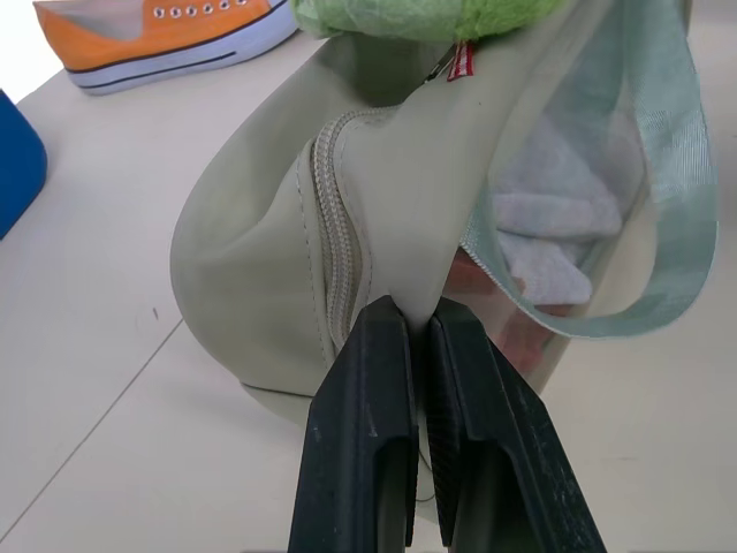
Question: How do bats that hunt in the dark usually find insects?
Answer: They use echolocation, making high-pitched calls and listening for the echoes.

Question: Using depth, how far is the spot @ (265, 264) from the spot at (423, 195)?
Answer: ~4.3cm

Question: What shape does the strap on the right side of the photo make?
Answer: A curved loop

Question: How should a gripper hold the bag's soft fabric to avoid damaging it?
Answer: Pinch a fold of the fabric gently and lift slowly so it doesn't tear or snag.

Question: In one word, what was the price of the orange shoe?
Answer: Unknown

